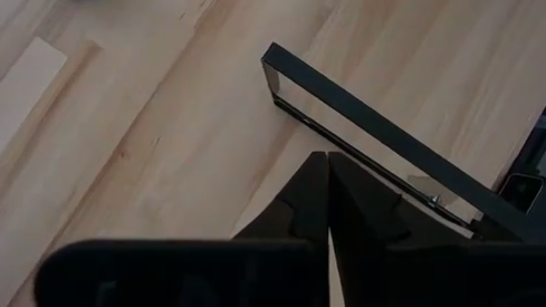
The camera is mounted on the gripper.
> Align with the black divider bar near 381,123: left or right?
From what I can see, right.
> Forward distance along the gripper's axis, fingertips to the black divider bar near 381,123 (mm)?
Still 63 millimetres.
